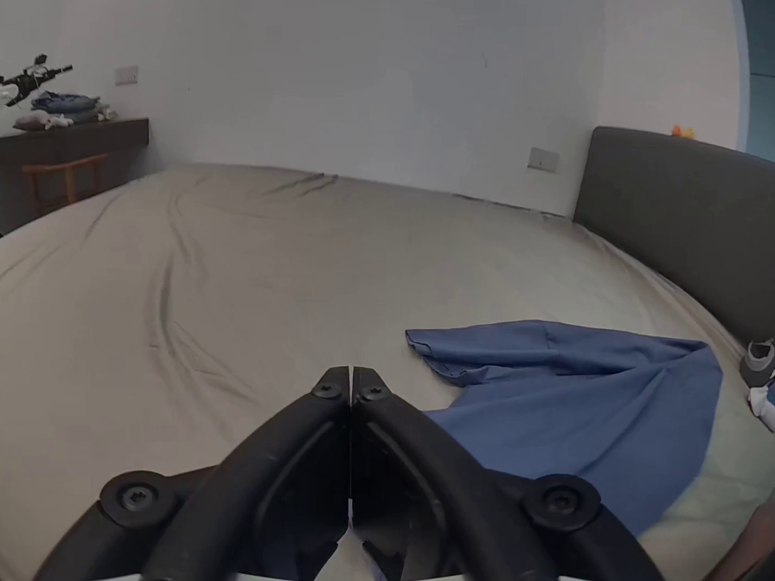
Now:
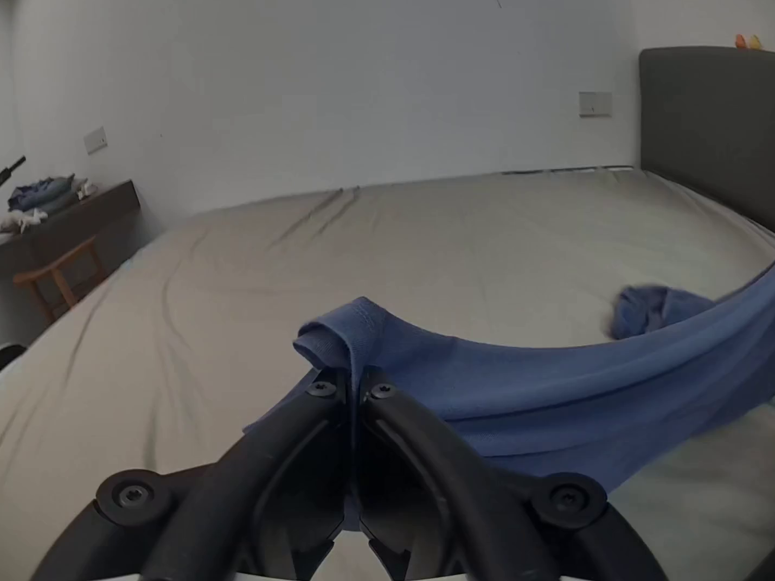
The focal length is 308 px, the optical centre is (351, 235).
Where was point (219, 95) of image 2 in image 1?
[248, 72]
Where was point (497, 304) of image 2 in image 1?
[416, 251]
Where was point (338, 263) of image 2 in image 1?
[313, 213]
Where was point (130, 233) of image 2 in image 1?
[133, 164]
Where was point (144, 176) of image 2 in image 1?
[160, 118]
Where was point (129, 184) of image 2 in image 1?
[145, 121]
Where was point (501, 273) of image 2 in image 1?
[425, 240]
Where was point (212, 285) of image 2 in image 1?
[216, 205]
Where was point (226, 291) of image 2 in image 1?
[227, 210]
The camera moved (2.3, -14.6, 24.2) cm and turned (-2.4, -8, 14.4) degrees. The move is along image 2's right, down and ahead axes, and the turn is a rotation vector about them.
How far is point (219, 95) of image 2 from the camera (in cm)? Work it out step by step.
In image 1: (248, 72)
Lens distortion: too large to triangulate
Estimated depth ≈ 100.1 cm
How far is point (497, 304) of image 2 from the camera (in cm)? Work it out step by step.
In image 1: (416, 251)
Lens distortion: too large to triangulate
Estimated depth ≈ 42.9 cm
